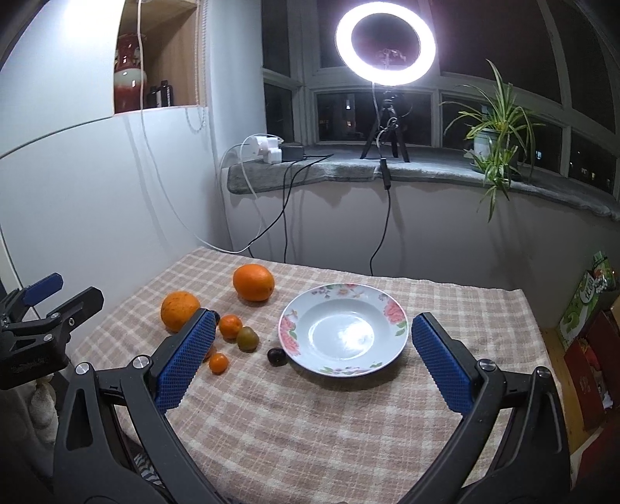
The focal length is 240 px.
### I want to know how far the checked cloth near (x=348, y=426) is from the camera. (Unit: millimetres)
about 203 mm

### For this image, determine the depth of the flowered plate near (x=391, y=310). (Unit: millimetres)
about 334 mm

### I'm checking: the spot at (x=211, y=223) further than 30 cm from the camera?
yes

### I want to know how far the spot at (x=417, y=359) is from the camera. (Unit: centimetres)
about 27.3 cm

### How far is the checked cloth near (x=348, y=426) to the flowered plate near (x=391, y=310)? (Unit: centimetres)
about 18.3 cm

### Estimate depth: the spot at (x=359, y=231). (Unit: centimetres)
about 59.3 cm

